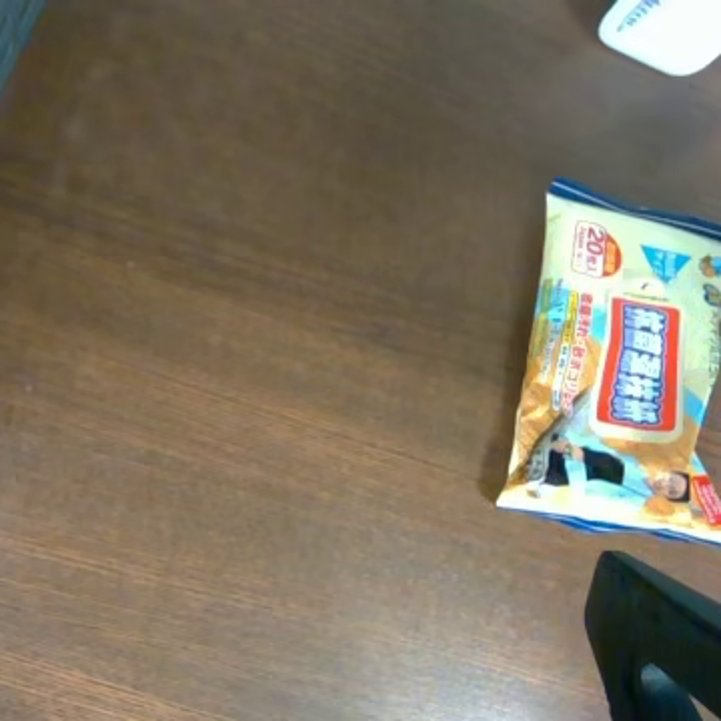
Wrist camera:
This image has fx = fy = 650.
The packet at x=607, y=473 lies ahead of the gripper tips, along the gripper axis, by 24.3 cm.
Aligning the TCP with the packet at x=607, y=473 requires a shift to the right.
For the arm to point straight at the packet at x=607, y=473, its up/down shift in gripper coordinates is 15.4 cm down.
